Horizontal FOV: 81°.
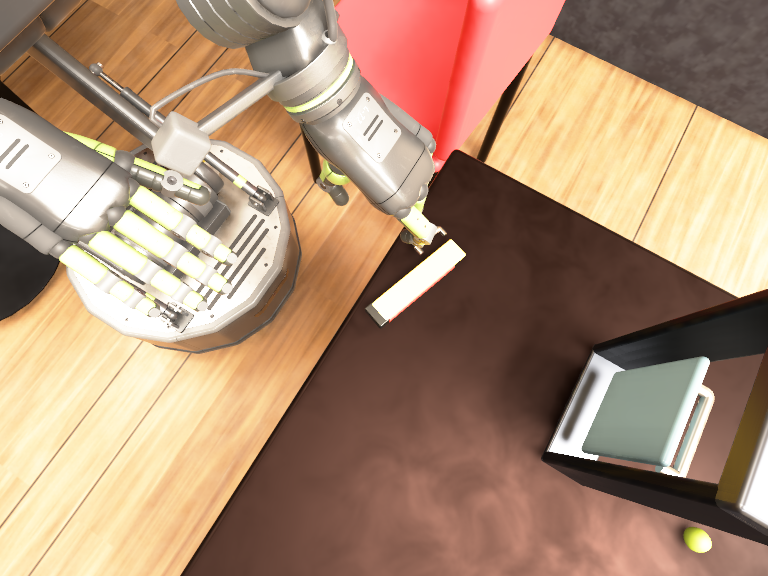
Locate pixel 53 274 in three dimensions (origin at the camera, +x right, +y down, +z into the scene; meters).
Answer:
(-0.913, -0.037, 1.239)

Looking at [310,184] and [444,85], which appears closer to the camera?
[444,85]

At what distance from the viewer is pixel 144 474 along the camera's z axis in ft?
3.692

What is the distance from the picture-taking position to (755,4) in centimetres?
116.6

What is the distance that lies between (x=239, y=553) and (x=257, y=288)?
651mm

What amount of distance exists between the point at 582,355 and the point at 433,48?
0.720 m

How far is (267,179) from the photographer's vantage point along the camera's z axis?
1087 millimetres

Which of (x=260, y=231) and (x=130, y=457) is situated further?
(x=130, y=457)

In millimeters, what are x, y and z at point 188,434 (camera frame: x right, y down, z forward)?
(-503, 377, 1154)

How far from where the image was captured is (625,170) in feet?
4.599

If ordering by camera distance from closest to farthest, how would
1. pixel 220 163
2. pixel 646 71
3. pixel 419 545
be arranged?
1. pixel 419 545
2. pixel 220 163
3. pixel 646 71

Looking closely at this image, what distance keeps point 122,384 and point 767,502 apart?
1315 millimetres

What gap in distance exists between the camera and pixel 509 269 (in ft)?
1.692

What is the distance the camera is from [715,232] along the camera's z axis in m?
1.351

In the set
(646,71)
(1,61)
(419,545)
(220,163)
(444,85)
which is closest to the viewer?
(419,545)

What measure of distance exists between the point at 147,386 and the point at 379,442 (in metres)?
0.959

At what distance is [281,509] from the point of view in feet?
1.445

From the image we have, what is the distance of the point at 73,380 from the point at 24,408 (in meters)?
0.132

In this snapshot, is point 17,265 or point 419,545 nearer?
point 419,545

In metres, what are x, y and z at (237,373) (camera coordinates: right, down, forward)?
(-0.392, 0.229, 1.200)

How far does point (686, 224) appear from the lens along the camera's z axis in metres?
1.356

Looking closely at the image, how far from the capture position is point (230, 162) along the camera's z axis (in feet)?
3.595

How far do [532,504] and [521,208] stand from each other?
0.324 meters
